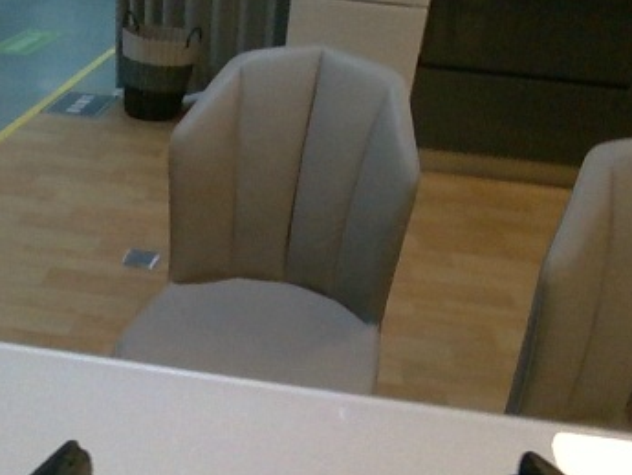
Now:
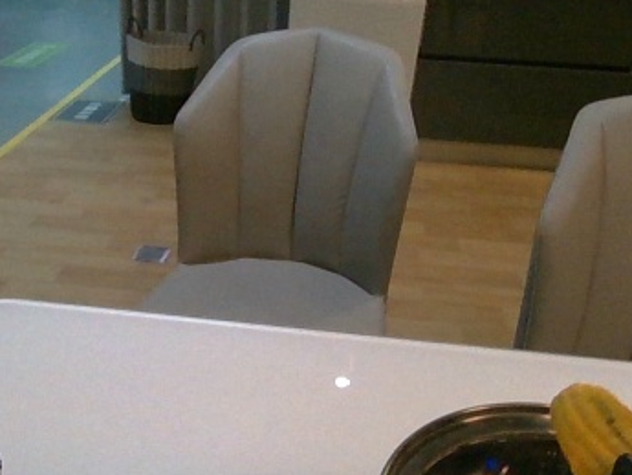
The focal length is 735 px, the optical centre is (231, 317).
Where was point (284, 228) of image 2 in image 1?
[279, 250]
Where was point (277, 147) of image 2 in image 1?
[275, 168]
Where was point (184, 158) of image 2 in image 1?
[179, 176]
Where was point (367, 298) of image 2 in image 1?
[362, 326]
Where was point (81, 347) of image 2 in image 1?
[68, 403]
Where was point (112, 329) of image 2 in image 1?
[101, 382]
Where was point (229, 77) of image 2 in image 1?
[229, 95]
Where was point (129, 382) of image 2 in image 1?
[117, 446]
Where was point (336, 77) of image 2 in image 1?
[338, 100]
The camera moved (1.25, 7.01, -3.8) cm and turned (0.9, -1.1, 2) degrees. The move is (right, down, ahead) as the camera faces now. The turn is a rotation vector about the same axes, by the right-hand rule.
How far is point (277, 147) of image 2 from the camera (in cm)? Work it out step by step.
Match in image 1: (275, 168)
Lens distortion: small
With the camera's turn undone = (275, 168) rotated by (-0.9, 1.1, -2) degrees = (284, 178)
Parallax in y = 178 - 147 = 31 px
Pixels from centre = 178 - 317 = -139 px
Depth = (focal length · move down - pixels from centre · move ahead) / parallax = (735 · 7.01 - (-139) · (-3.8)) / 31 = (5152.35 - 528.2) / 31 = 4624.15 / 31 = 149.2 cm
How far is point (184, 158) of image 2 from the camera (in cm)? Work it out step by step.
Match in image 1: (179, 176)
Lens distortion: small
With the camera's turn undone = (179, 176) rotated by (-0.9, 1.1, -2) degrees = (189, 190)
Parallax in y = 190 - 158 = 32 px
Pixels from centre = 190 - 317 = -127 px
Depth = (focal length · move down - pixels from centre · move ahead) / parallax = (735 · 7.01 - (-127) · (-3.8)) / 32 = (5152.35 - 482.6) / 32 = 4669.75 / 32 = 145.9 cm
